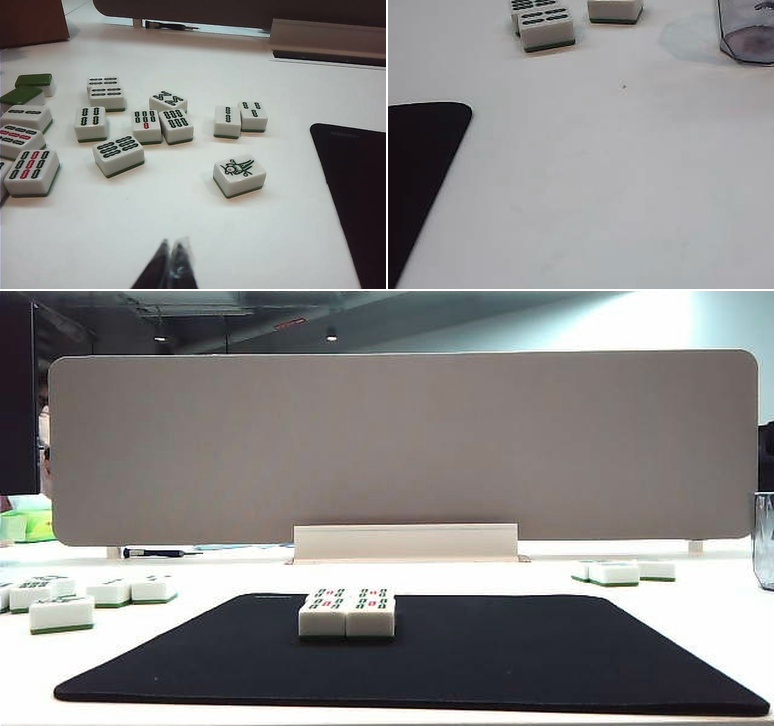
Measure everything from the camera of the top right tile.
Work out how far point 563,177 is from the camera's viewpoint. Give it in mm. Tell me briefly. Point 563,177 has a depth from the camera of 304 mm.
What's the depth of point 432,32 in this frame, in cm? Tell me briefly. Point 432,32 lies at roughly 48.3 cm from the camera.
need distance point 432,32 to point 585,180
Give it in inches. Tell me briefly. The real-world distance between point 432,32 and point 585,180 is approximately 10.3 in.
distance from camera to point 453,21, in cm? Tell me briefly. The z-distance from the camera to point 453,21 is 49.9 cm.
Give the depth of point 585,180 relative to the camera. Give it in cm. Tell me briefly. The depth of point 585,180 is 29.9 cm.
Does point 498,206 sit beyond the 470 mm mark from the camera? no
